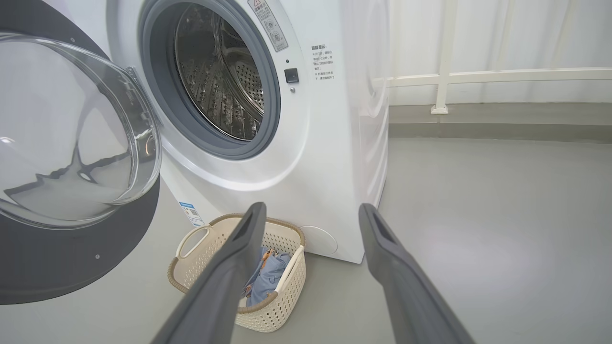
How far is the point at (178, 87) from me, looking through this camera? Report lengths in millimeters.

579

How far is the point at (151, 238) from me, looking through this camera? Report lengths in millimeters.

875

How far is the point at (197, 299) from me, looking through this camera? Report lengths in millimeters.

61

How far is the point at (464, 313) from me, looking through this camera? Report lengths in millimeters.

477

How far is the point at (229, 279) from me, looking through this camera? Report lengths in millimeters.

71

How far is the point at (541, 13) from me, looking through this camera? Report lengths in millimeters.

806

